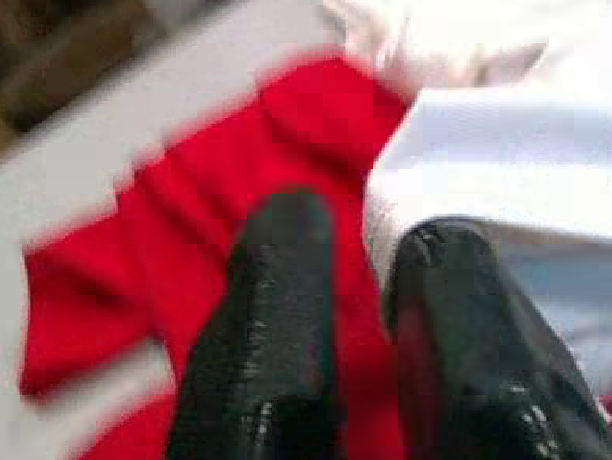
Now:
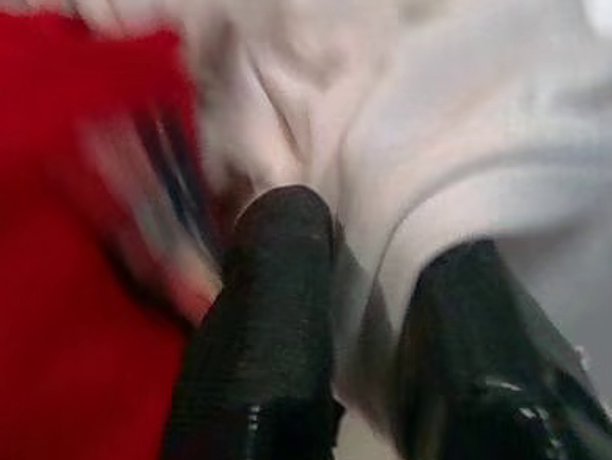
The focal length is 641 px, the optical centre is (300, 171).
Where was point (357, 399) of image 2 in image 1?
on the gripper
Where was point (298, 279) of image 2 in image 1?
on the gripper
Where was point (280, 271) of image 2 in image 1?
on the gripper
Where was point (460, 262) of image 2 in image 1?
on the gripper
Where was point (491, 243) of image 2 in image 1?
on the gripper
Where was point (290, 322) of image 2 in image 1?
on the gripper
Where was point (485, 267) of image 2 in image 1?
on the gripper
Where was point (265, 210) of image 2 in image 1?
on the gripper
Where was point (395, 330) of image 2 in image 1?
on the gripper
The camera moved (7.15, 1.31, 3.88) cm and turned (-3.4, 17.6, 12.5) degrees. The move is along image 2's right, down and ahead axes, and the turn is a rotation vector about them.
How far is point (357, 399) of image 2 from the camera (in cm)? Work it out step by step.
Same point in image 1: it moves with the camera, so can't triangulate
Depth by eye ≈ 7.5 cm
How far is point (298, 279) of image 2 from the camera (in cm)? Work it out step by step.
Same point in image 1: it moves with the camera, so can't triangulate
Depth by eye ≈ 6.7 cm
